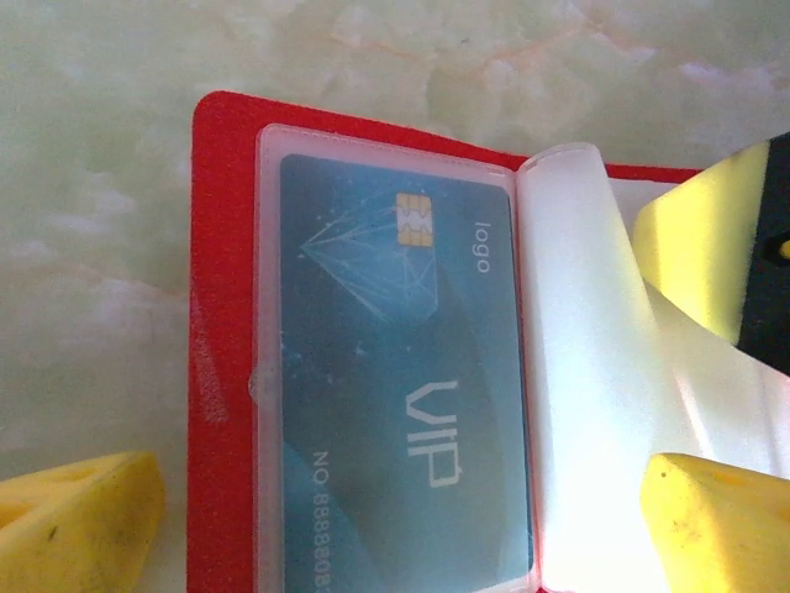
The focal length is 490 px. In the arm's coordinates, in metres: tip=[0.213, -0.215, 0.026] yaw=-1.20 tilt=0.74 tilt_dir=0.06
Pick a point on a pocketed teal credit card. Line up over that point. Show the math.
Pocketed teal credit card: at (395, 371)
Going straight down, the gripper lands at: (400, 447)
Offset right in the image ~ -0.001 m
Offset up in the image ~ 0.016 m
Image right, in the arm's axes = (cos(yaw), sin(yaw)) = (cos(-1.20), sin(-1.20)) = (0.362, -0.932)
Image up, in the arm's axes = (-sin(yaw), cos(yaw)) = (0.932, 0.362)
Move = offset right * image right + offset up * image up = -0.001 * (0.362, -0.932) + 0.016 * (0.932, 0.362) = (0.015, 0.007) m
Goal = tip + move = (0.213, -0.215) + (0.015, 0.007) = (0.228, -0.208) m
Length of the move = sqrt(0.015**2 + 0.007**2) = 0.017 m
Lined up before the move (within 0.02 m)? 0.017 < 0.02, so yes
